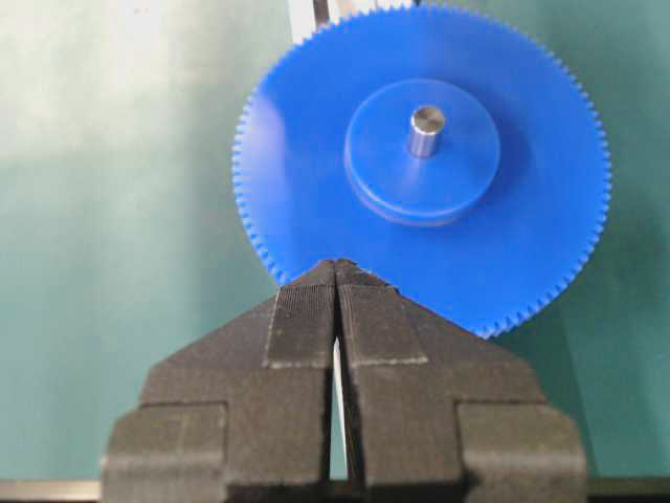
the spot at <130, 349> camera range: 28cm
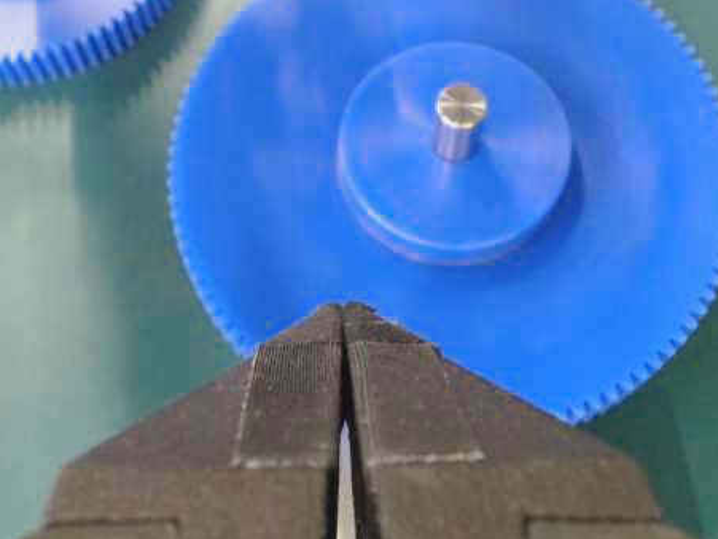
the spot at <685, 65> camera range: 27cm
